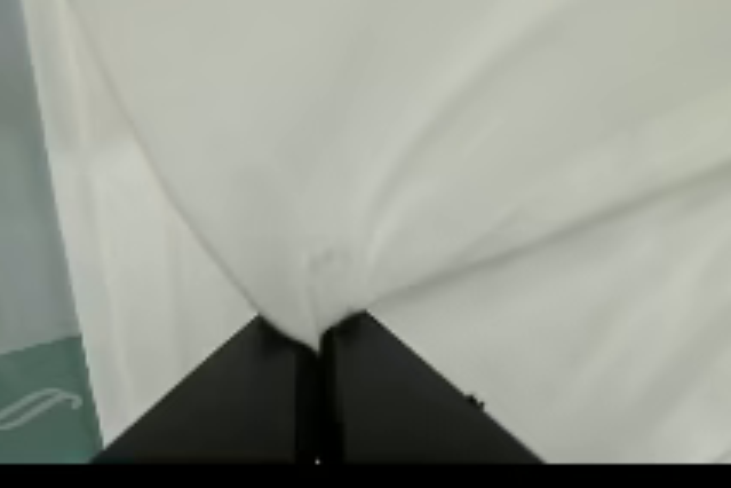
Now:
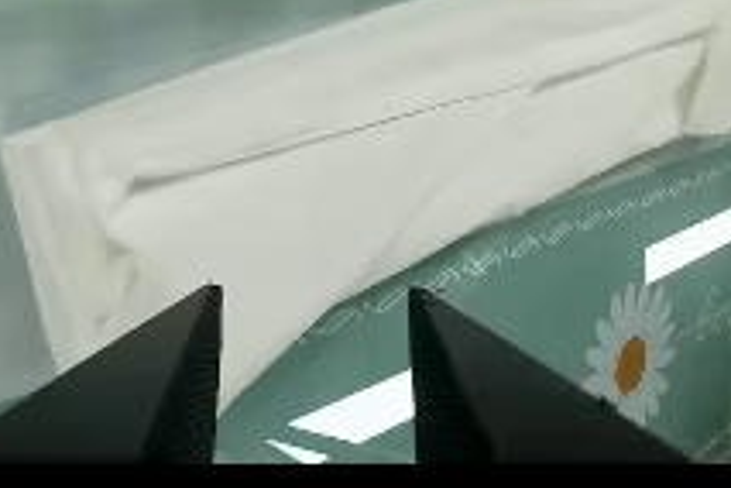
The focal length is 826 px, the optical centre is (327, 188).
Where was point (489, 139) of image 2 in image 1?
[728, 73]
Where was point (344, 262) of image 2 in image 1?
[526, 209]
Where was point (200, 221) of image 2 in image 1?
[363, 146]
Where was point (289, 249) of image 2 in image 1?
[464, 188]
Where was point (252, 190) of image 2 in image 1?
[429, 113]
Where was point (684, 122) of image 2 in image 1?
out of view
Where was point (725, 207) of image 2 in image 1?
out of view
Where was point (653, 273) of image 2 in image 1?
out of view
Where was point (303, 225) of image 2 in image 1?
[485, 160]
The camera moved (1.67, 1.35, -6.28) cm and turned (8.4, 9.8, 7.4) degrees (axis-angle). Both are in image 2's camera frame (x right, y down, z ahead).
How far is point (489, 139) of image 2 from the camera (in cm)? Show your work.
In image 1: (728, 73)
Lens distortion: small
With the camera's turn undone = (728, 73) rotated by (-8.4, -9.8, -7.4) degrees = (553, 160)
Shift in x = 553 - 489 = 64 px
Pixels from centre = 553 - 327 = 226 px
Depth = (focal length · move right - pixels from centre · move ahead) / shift = (826 · 1.67 - 226 · (-6.28)) / 64 = (1379.42 - (-1419.28)) / 64 = 2798.7 / 64 = 43.7 cm
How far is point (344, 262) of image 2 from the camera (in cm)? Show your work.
In image 1: (526, 209)
Lens distortion: small
With the camera's turn undone = (526, 209) rotated by (-8.4, -9.8, -7.4) degrees = (392, 313)
Shift in y = 313 - 262 = 51 px
Pixels from centre = 313 - 188 = 125 px
Depth = (focal length · move down - pixels from centre · move ahead) / shift = (826 · 1.35 - 125 · (-6.28)) / 51 = (1115.1 - (-785)) / 51 = 1900.1 / 51 = 37.3 cm
